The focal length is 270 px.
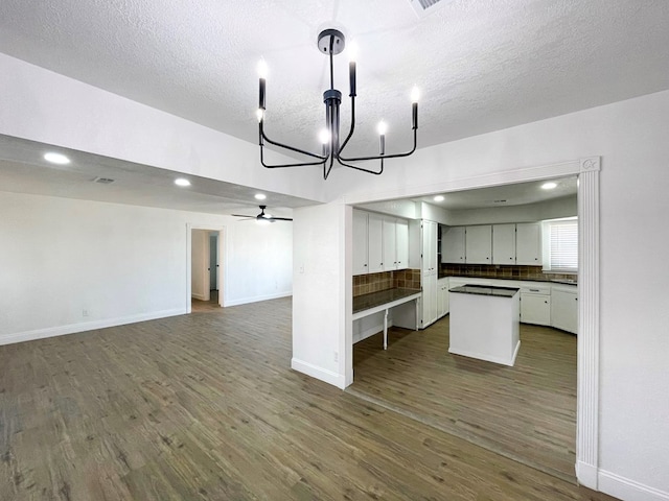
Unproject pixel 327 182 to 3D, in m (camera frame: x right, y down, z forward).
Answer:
(-0.08, -0.84, 3.35)

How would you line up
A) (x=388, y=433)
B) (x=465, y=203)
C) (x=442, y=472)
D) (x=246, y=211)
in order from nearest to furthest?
1. (x=442, y=472)
2. (x=388, y=433)
3. (x=465, y=203)
4. (x=246, y=211)

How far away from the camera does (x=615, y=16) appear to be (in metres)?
1.14

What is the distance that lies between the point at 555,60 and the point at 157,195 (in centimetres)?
547

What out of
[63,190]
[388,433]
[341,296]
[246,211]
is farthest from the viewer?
[246,211]

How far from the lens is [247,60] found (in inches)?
55.7

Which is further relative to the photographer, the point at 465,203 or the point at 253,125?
the point at 465,203

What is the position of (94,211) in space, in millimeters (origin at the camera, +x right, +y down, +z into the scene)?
(-4756, -777, 5441)

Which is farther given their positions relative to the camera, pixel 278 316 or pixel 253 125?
pixel 278 316

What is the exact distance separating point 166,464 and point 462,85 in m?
3.29

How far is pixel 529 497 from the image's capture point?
1774 mm

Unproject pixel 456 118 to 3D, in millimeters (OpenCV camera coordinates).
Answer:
(900, -978, 2029)

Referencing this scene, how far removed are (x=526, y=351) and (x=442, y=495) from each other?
135 inches

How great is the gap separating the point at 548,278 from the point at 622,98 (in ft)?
16.9

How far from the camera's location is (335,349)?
10.6ft

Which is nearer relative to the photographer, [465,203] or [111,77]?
[111,77]

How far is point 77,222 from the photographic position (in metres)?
5.27

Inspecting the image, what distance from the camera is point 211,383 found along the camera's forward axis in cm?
327

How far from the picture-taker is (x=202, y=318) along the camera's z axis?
6312 millimetres

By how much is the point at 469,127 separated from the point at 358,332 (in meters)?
3.64

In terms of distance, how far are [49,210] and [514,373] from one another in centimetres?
797

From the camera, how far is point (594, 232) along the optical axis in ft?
6.06

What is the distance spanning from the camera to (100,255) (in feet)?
18.2
